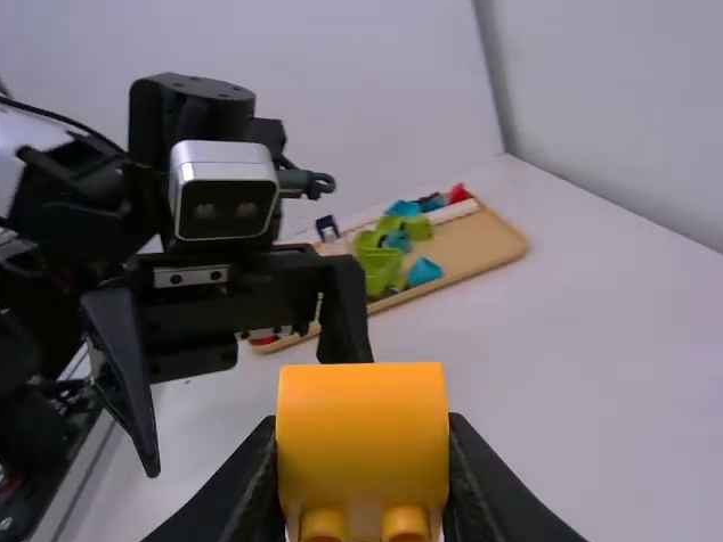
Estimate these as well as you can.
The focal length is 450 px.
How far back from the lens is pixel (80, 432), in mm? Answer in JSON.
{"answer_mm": 463}

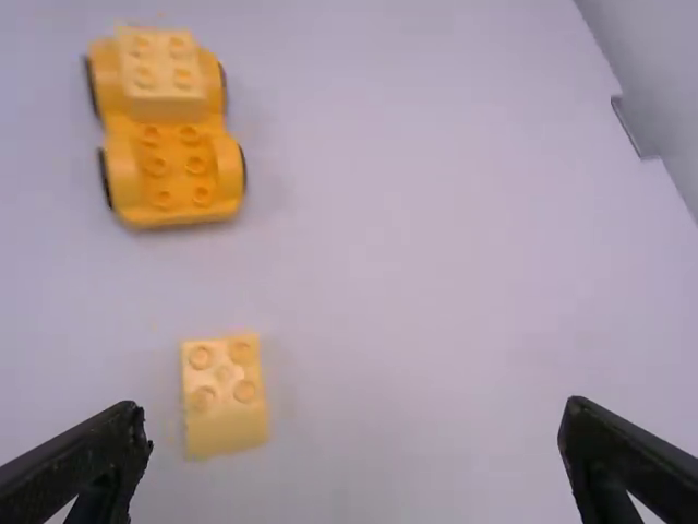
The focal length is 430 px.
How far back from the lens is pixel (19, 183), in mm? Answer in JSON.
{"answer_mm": 185}

